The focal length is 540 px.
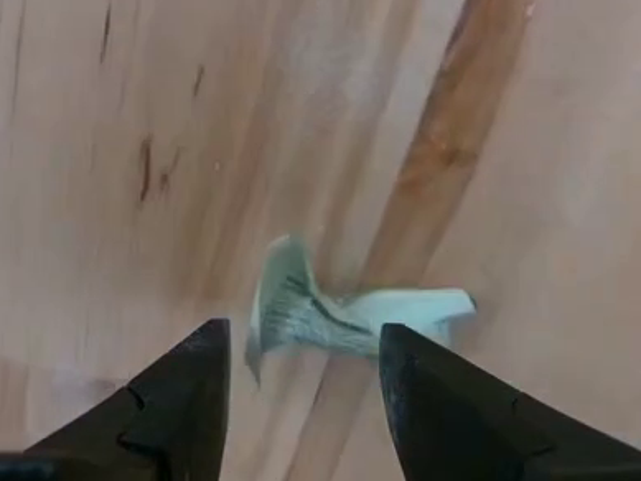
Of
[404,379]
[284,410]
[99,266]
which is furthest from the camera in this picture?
[284,410]

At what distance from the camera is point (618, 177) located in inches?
5.13

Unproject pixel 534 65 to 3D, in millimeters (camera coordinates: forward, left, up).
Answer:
(118, -44, 37)

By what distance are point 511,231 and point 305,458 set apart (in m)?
0.08

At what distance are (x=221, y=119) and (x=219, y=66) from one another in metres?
0.01

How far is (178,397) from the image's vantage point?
7.0 cm

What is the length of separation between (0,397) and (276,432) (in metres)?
0.07

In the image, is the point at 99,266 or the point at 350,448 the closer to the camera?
the point at 99,266

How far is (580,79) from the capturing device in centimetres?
12.1

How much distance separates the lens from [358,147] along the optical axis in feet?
0.38

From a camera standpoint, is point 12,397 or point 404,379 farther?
point 12,397

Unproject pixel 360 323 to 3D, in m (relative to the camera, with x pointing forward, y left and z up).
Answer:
(0.125, -0.009, -0.019)

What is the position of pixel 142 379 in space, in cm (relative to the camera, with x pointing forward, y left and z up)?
(7.6, 2.6, -2.1)

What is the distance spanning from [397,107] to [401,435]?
0.07 metres

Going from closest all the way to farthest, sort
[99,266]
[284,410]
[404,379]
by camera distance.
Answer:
[404,379] < [99,266] < [284,410]

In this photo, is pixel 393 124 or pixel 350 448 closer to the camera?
pixel 393 124

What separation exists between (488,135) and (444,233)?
2.3 centimetres

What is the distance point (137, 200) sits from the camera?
10.8 centimetres

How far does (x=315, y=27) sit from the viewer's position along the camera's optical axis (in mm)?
106

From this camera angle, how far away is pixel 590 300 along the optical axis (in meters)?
0.14

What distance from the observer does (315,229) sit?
119mm

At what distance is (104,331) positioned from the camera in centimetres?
11.6
